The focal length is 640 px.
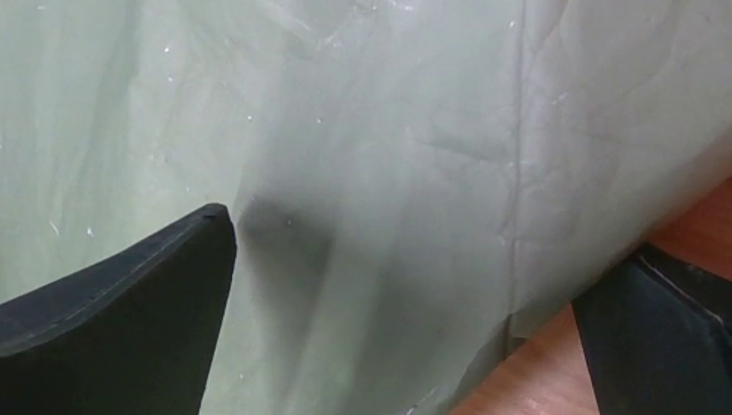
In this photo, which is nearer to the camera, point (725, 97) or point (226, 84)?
point (725, 97)

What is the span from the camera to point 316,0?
0.534ft

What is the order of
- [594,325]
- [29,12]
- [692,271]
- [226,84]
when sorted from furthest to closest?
[29,12] → [226,84] → [594,325] → [692,271]

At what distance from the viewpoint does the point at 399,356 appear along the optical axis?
0.152 metres

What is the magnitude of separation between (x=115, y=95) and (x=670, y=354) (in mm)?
190

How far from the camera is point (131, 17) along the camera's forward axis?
0.213 m

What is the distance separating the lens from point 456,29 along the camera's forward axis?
13.5 centimetres

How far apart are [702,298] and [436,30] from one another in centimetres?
8.0

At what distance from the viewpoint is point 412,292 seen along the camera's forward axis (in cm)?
14.6

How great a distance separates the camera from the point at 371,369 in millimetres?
158

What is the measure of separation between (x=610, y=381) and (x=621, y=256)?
0.026 meters

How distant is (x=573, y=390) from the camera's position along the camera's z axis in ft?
0.486

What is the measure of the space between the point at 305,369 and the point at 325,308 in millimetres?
18

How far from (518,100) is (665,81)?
28 mm

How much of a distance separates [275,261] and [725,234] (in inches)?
4.30

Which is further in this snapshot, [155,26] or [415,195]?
[155,26]

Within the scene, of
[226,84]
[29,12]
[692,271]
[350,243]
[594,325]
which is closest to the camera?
[692,271]

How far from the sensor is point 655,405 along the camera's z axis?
0.102m

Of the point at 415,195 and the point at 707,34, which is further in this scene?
the point at 415,195

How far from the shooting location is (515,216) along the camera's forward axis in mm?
124

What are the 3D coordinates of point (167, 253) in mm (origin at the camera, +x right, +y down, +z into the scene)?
(-34, 8, 115)

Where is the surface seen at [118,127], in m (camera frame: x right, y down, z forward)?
(-0.083, -0.028, 0.219)

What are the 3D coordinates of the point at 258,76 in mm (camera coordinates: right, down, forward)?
(-30, -37, 177)
